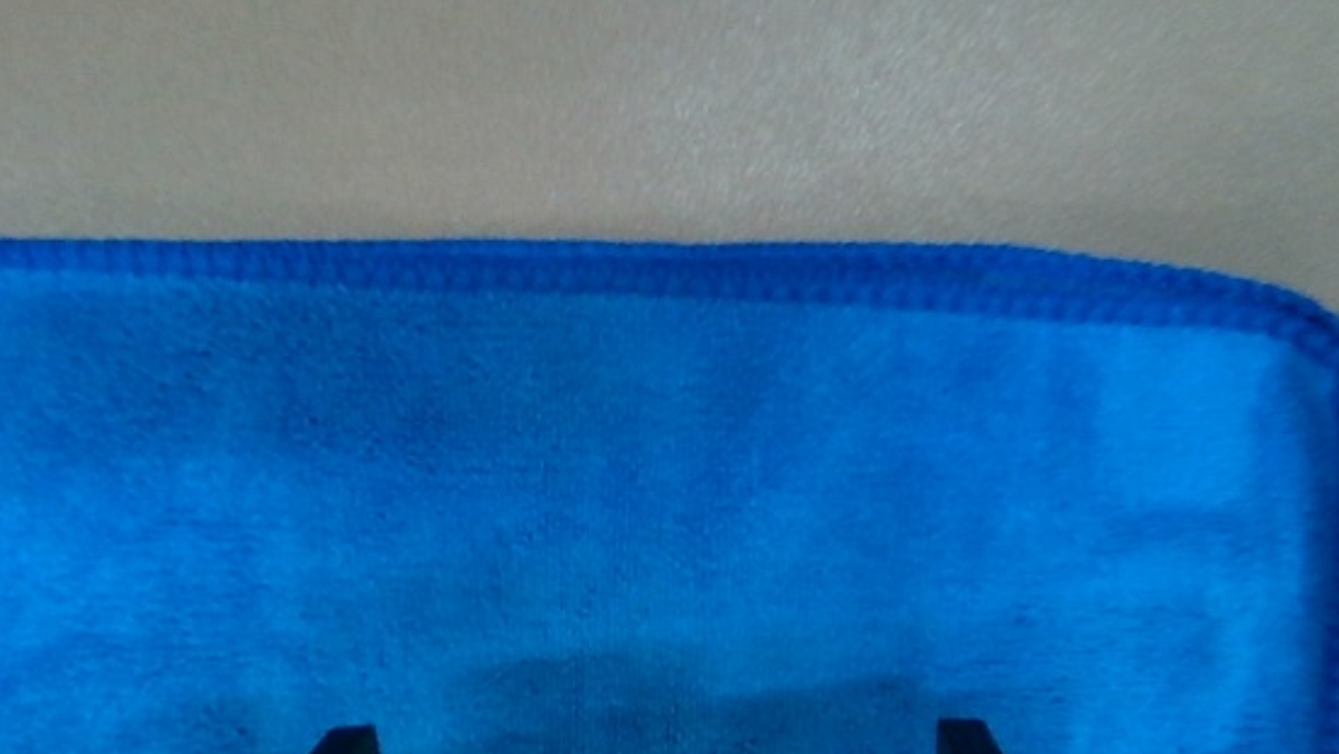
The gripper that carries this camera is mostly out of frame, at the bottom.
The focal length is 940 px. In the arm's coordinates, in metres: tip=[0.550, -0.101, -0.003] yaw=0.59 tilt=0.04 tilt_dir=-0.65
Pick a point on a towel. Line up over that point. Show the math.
Towel: pixel (653, 534)
Going straight down, the gripper lands at: (659, 739)
Gap right in the image ≈ 0.000 m
Gap up in the image ≈ 0.037 m
Image right, in the arm's axes = (cos(yaw), sin(yaw)) = (cos(0.59), sin(0.59)) = (0.831, 0.556)
Image up, in the arm's axes = (-sin(yaw), cos(yaw)) = (-0.556, 0.831)
Move = gap right × image right + gap up × image up = 0.000 × (0.831, 0.556) + 0.037 × (-0.556, 0.831) = (-0.021, 0.031) m
Goal = tip + move = (0.550, -0.101) + (-0.021, 0.031) = (0.529, -0.070) m
Length of the move = √((-0.021)² + 0.031²) = 0.037 m
Lined up before the move (within 0.02 m)? 0.037 ≥ 0.02, so no
